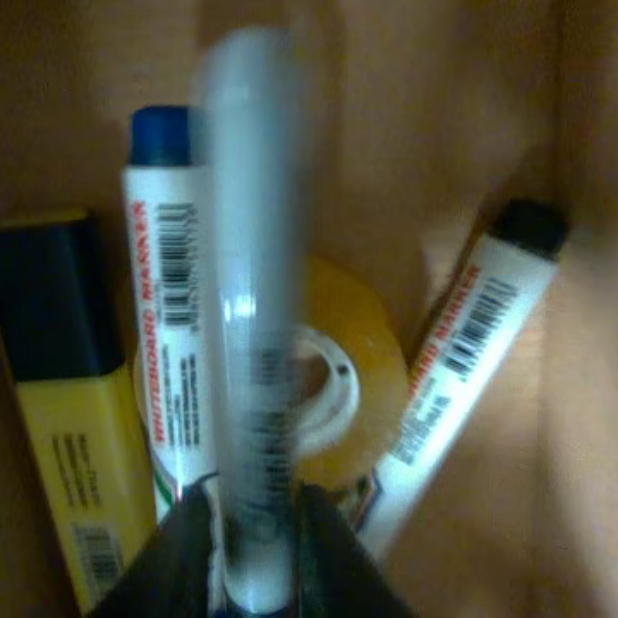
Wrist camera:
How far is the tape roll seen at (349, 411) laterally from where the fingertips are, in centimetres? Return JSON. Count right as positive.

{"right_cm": 1.9}

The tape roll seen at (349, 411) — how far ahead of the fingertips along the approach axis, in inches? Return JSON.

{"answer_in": 1.0}

